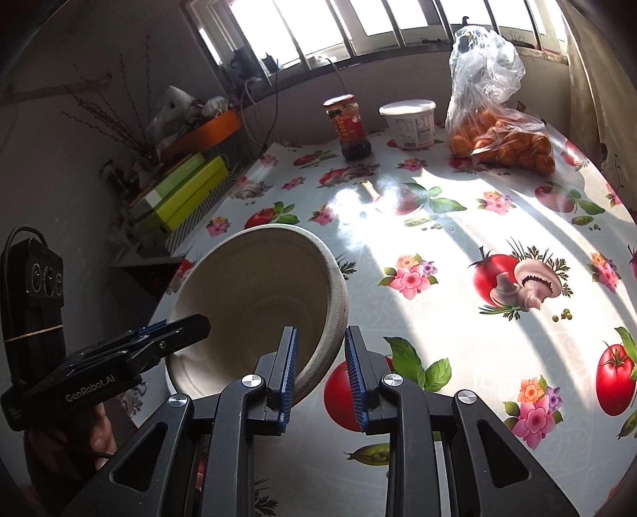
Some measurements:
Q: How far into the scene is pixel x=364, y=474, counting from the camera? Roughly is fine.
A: It's roughly 13 centimeters from the lens.
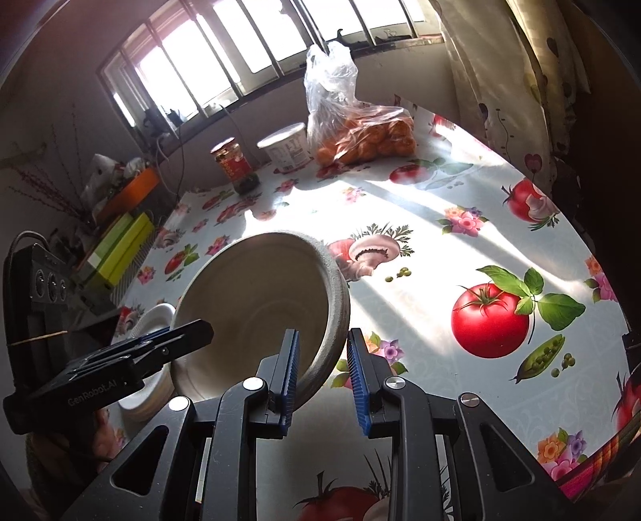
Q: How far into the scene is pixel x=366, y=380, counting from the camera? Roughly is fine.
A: It's roughly 8 centimeters from the lens.
